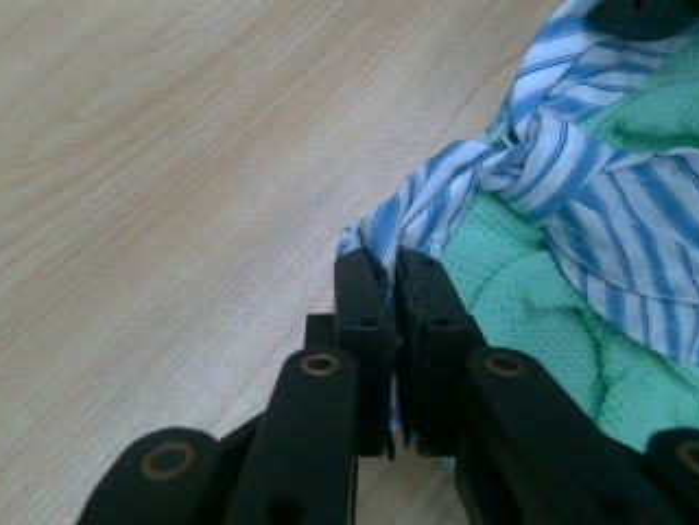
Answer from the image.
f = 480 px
Question: Let me know the depth of the surface at (614, 143).
a) 39.2 cm
b) 13.5 cm
c) 23.0 cm
d) 66.9 cm
Answer: b

Question: What depth does the camera see the surface at (302, 187) at?
a) 15.2 cm
b) 9.5 cm
Answer: a

Question: Let me know the depth of the surface at (385, 82).
a) 8.5 cm
b) 16.3 cm
Answer: b

Question: Estimate the distance from the camera to the surface at (505, 79).
a) 16.7 cm
b) 11.3 cm
c) 24.7 cm
Answer: a

Question: Tell me how far into the scene the surface at (457, 412) sits, measured from the camera.
a) 7.7 cm
b) 11.2 cm
Answer: a

Question: What's the distance to the surface at (405, 200) from the camera position?
a) 43.8 cm
b) 4.5 cm
c) 20.5 cm
d) 9.6 cm
Answer: d

Question: I'd like the distance from the camera to the surface at (92, 353).
a) 13.5 cm
b) 24.7 cm
Answer: a

